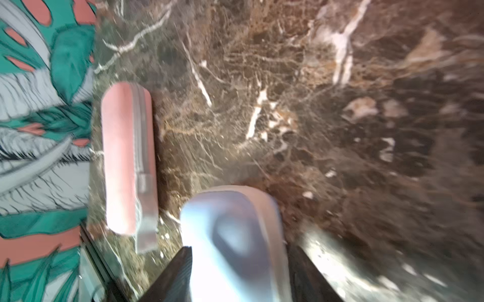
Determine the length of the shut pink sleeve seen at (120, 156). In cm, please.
16.9 centimetres
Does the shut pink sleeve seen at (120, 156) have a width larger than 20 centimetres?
no
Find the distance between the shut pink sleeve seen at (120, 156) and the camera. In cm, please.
19.6 centimetres
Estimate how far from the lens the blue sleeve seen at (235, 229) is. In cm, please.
10.0 centimetres
